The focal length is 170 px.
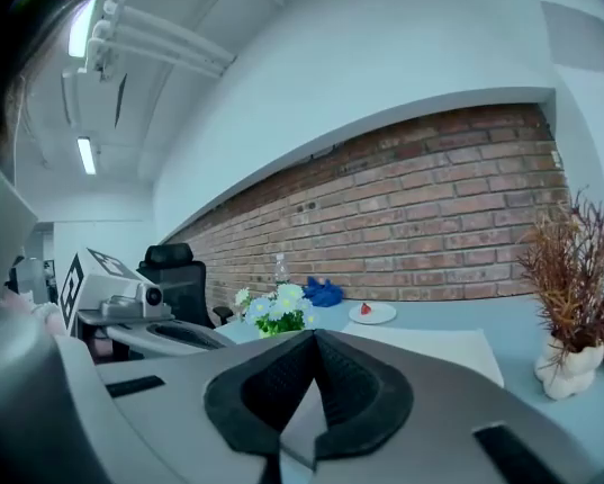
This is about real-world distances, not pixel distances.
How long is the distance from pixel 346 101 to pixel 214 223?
4.505ft

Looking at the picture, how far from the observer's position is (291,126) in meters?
0.686

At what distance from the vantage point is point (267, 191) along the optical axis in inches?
39.13

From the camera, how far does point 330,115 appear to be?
570 millimetres

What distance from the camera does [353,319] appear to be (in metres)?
0.496

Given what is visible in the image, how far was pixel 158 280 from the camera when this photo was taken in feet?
3.247

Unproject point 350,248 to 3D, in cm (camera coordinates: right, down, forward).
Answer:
(20.2, 2.6, 69.1)

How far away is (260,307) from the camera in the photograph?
28.4 cm

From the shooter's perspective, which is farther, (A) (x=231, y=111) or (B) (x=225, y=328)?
(A) (x=231, y=111)

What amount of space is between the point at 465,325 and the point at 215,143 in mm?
1702

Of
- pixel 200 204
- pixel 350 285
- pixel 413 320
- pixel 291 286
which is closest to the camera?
pixel 291 286

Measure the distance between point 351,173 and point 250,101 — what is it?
829mm

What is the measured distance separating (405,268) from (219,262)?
4.580 feet

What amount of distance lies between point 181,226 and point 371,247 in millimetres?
2072

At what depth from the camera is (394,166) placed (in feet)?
1.852

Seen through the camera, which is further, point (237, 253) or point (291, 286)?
point (237, 253)

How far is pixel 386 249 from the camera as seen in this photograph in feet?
1.968

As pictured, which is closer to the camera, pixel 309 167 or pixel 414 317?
pixel 414 317

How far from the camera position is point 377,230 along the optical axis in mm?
619

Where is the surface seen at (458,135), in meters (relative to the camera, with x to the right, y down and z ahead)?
(0.546, -0.388, 0.406)

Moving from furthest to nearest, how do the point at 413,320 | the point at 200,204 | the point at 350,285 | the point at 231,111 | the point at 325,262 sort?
the point at 200,204, the point at 231,111, the point at 325,262, the point at 350,285, the point at 413,320

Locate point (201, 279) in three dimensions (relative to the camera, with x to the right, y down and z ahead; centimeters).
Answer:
(-74.4, 27.3, 115.3)

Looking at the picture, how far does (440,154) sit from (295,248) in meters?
0.752
